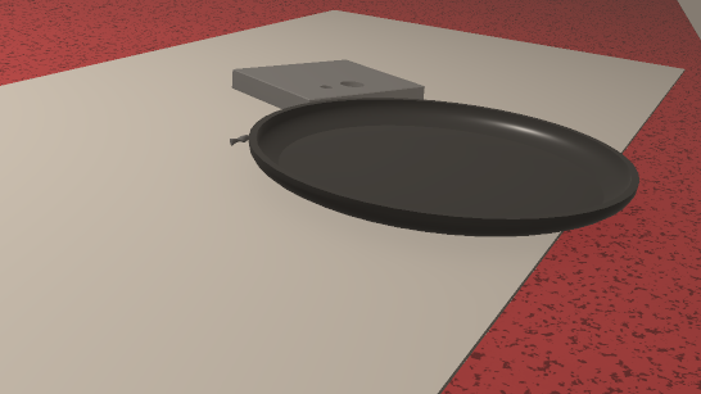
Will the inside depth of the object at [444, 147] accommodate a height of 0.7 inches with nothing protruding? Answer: No.
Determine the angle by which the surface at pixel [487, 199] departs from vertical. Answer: About 90 deg.
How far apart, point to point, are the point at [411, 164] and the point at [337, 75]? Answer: About 5.2 inches.
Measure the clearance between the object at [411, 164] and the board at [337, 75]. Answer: About 0.6 inches.
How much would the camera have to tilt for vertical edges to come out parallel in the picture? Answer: About 20 deg.
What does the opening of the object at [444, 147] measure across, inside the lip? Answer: About 6.1 inches.
